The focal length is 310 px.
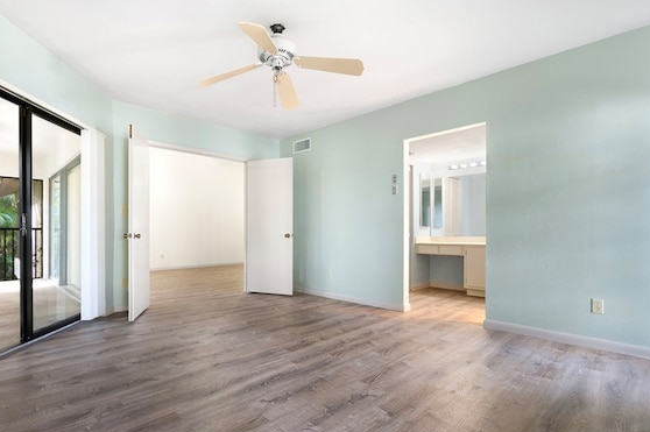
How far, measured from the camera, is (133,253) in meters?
3.38

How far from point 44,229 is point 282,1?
4.82 meters

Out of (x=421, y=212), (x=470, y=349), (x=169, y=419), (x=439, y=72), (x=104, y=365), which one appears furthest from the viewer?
(x=421, y=212)

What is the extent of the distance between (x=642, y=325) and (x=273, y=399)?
300cm

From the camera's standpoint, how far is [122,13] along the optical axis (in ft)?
7.38

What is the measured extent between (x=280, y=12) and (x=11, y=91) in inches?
86.2

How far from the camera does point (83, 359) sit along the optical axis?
2.33 metres

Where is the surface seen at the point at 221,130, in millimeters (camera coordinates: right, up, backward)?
(-1648, 1337, -4896)

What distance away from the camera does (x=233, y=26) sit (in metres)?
2.45

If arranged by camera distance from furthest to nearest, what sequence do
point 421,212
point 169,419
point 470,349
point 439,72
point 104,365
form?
1. point 421,212
2. point 439,72
3. point 470,349
4. point 104,365
5. point 169,419

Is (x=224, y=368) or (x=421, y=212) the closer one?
(x=224, y=368)

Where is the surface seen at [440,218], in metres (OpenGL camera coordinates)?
(2.22, -0.06, -6.18)

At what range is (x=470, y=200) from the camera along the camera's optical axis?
19.2ft

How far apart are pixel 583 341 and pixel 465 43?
9.27 ft

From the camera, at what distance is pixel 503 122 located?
338 centimetres

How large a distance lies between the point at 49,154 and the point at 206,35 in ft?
9.64

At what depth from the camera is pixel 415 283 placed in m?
5.72

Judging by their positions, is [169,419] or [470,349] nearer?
[169,419]

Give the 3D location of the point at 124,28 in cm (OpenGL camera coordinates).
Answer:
(-159, 147, -242)

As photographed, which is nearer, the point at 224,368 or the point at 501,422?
the point at 501,422

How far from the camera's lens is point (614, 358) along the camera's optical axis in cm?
262

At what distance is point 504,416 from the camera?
1738 mm

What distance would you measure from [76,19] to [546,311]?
15.5 ft
